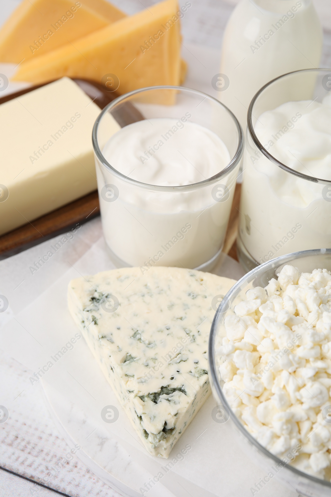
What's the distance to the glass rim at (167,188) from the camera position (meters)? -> Depth: 0.344 m.
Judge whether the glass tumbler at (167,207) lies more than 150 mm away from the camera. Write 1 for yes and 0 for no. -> 1
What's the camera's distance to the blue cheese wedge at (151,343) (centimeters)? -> 35.0 cm, roughly.
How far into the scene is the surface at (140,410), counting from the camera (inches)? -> About 12.9 in.
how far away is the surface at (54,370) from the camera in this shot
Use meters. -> Depth: 0.362 m.
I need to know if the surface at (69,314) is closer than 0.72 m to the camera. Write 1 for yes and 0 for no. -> 1
